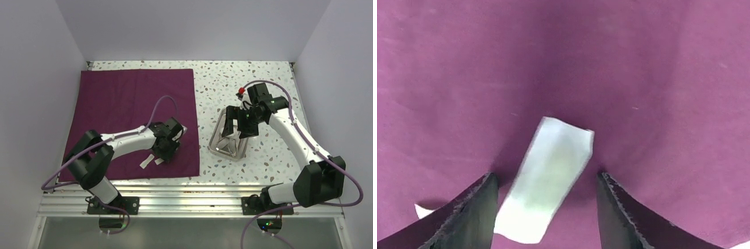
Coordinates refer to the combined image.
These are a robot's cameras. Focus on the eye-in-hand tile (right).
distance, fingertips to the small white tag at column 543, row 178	0.002m
